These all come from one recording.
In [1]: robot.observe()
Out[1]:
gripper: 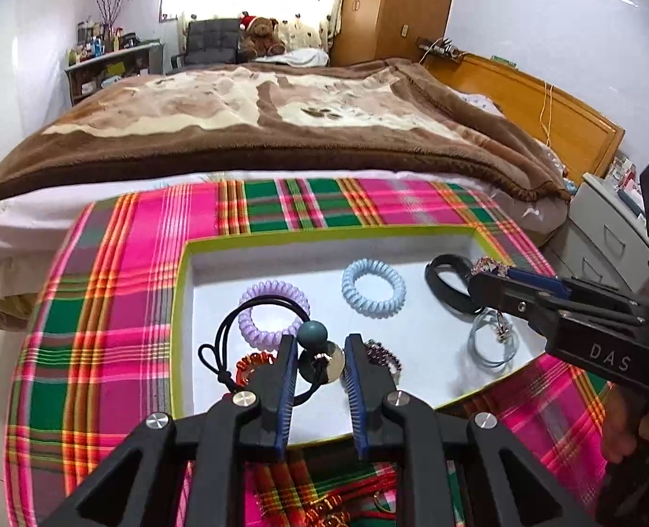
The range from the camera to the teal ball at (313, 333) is 116 millimeters.
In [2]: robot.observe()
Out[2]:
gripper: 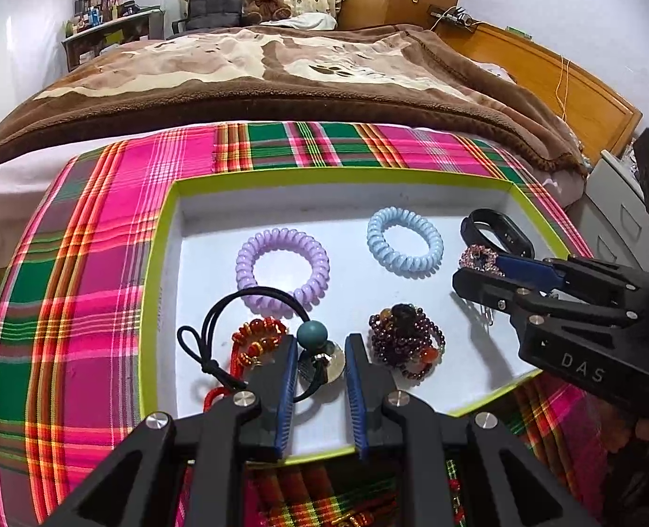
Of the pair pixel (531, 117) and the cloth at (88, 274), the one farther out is pixel (531, 117).
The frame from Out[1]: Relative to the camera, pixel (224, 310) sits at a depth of 199 millimeters.
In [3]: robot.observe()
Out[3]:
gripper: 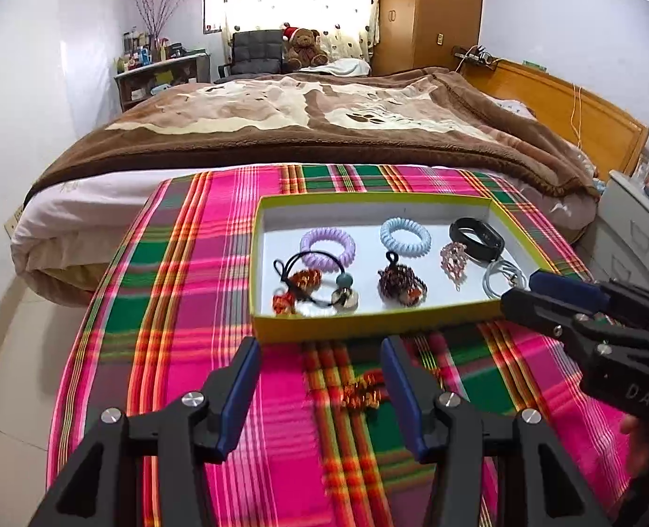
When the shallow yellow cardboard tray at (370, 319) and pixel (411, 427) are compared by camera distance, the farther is the shallow yellow cardboard tray at (370, 319).
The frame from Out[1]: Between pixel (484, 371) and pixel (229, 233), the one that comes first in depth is pixel (484, 371).
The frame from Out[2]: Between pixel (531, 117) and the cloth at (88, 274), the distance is 1051 millimeters.
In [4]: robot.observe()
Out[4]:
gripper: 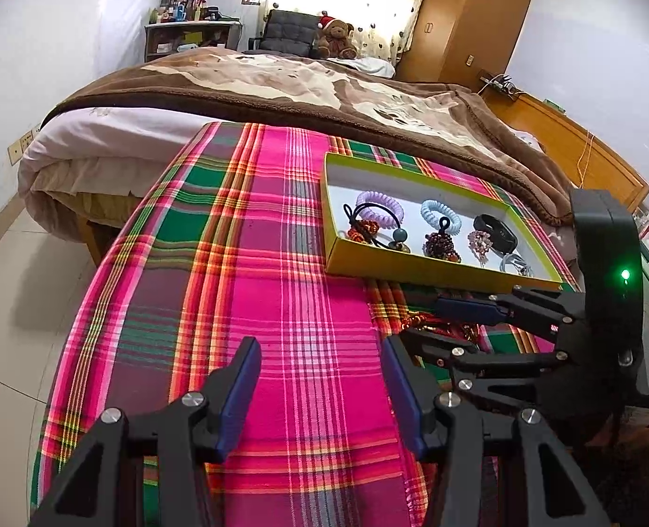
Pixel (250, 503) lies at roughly 98 millimeters from the camera.
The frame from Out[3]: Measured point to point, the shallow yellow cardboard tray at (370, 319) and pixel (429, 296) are 77 millimeters apart.
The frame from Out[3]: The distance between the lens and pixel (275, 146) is 506 millimeters.
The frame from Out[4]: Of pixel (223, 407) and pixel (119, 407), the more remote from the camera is pixel (119, 407).
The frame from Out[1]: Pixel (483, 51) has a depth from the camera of 1220 millimeters.
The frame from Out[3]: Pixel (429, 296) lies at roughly 234 millimeters from the camera.
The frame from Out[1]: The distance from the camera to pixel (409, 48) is 1528 millimeters.
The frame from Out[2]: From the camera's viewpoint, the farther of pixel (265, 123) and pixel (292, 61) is pixel (292, 61).
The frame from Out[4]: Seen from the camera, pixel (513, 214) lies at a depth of 342 millimeters.
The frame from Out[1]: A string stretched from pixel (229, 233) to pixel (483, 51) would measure 1928 millimeters.
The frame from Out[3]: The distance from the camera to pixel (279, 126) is 702 millimeters.
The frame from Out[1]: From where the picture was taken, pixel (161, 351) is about 168 millimeters away.
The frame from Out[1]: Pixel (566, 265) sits 734 millimeters from the camera.
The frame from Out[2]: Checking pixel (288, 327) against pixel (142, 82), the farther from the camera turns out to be pixel (142, 82).
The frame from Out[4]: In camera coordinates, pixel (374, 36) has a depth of 1969 millimeters.
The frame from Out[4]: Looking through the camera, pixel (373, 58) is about 2047 millimeters away.
